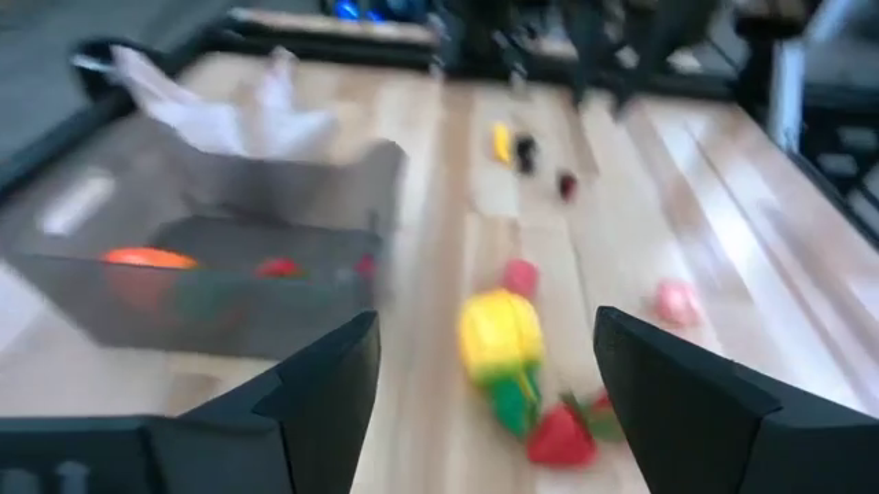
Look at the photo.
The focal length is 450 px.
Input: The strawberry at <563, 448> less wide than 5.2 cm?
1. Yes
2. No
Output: 1
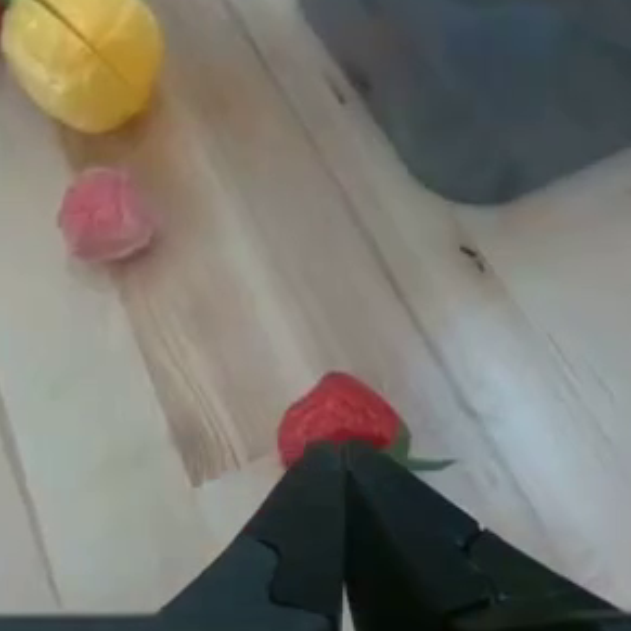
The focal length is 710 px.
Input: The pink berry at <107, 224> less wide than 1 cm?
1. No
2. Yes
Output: 1
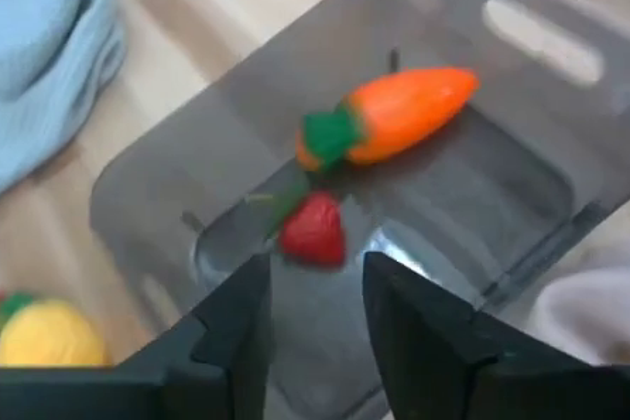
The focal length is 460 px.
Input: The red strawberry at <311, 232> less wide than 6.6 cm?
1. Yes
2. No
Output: 1
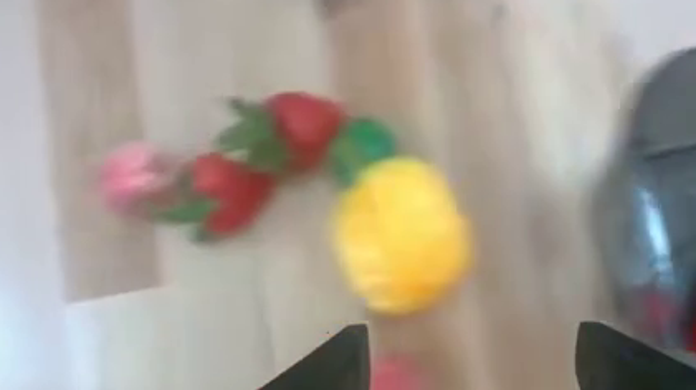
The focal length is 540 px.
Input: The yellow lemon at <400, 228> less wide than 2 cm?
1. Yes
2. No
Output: 2
